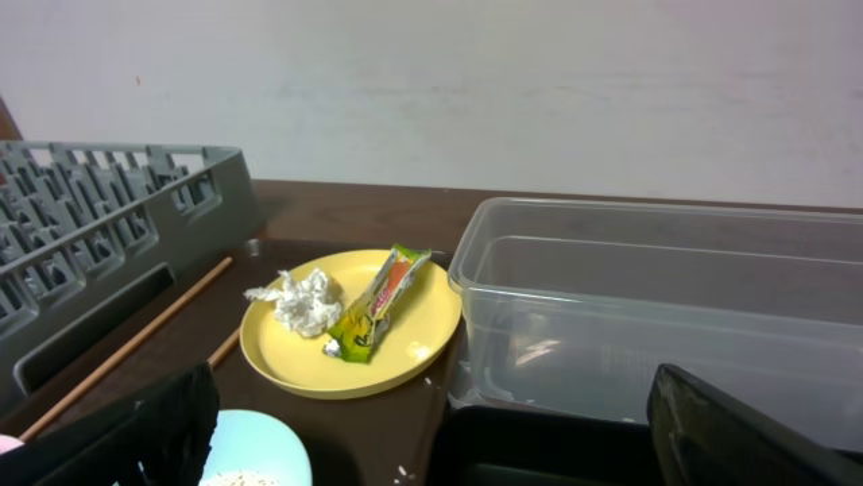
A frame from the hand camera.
**Question:** Which sideways direction, as seen in the image, moves the gripper away from the brown tray near <367, 436>?
**Answer:** Right

**Question:** With the brown tray near <367, 436> as the reference, is the wooden chopstick near <149, 331> to its left or right in the image?
**Answer:** Left

**Question:** To reach the light blue bowl near <256, 446> in this image, which way should the wooden chopstick near <149, 331> go vertically?
**Answer:** Down

**Question:** Gripper should avoid the brown tray near <367, 436>. Up or down in the image?
**Answer:** Up

**Question:** State which way the light blue bowl near <256, 446> must move sideways for it to be horizontally centred in the photo.
**Answer:** Right

